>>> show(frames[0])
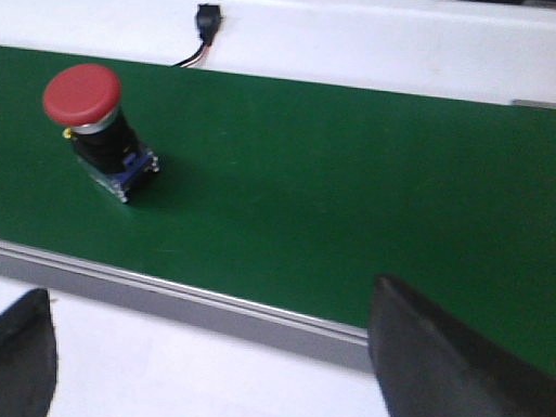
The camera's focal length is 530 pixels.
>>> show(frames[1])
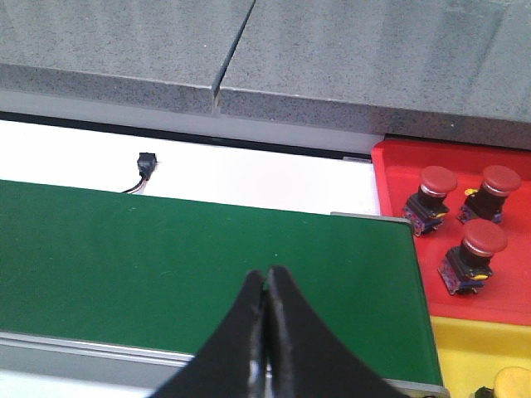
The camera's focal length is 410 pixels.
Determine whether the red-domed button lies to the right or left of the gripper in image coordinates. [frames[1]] Right
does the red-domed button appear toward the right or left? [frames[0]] Left
